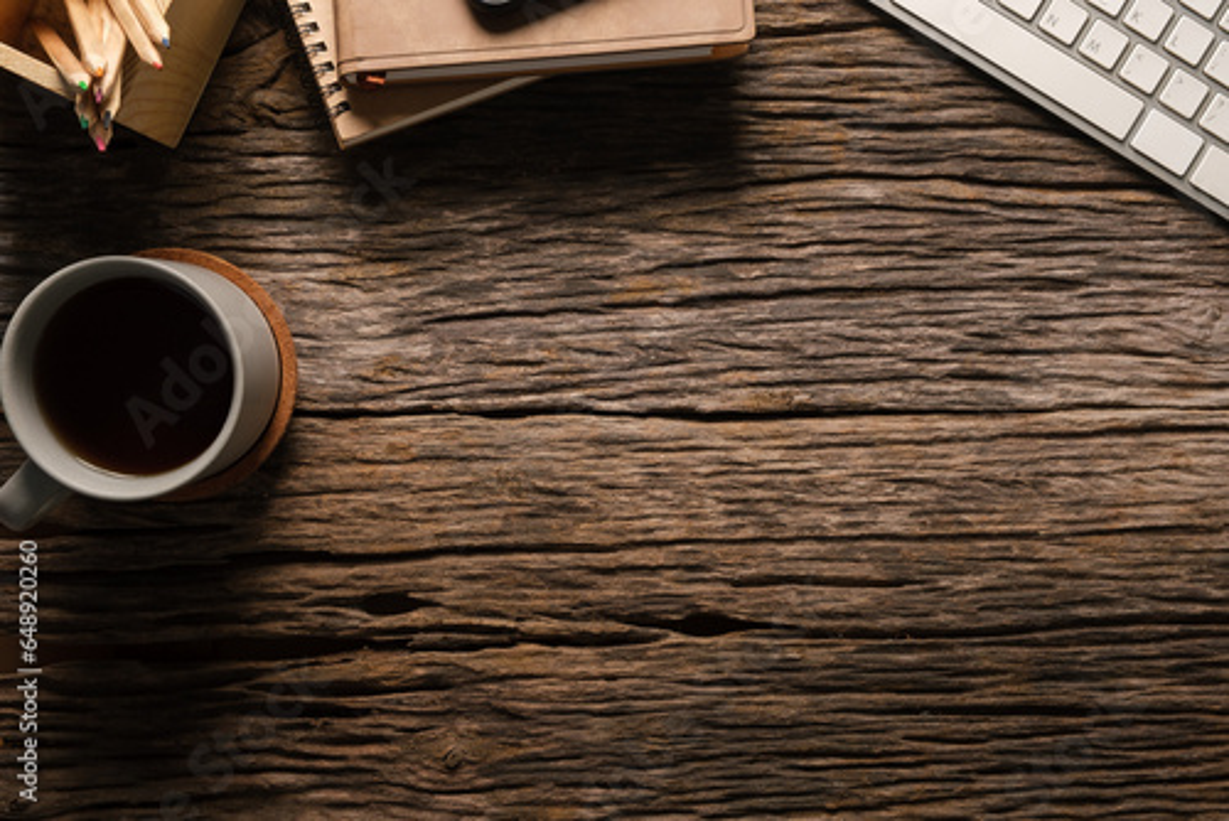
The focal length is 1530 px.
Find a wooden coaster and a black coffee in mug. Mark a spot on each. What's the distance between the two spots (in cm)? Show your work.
Wooden coaster: at (283, 389), depth ≈ 60.8 cm
Black coffee in mug: at (133, 377), depth ≈ 58.7 cm
Difference across the image ≈ 5.3 cm
Depth difference = 60.8 - 58.7 = 2.1 cm
Total distance = √(difference across the image² + depth difference²) = √(5.3² + 2.1²) = 5.7 cm
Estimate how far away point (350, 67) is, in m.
0.58
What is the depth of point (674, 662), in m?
0.62
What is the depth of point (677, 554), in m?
0.62
